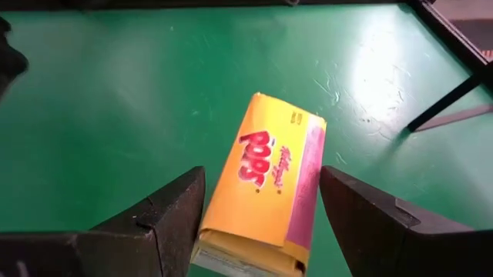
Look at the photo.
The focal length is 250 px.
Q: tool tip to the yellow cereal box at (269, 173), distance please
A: It measures 1.2 cm.
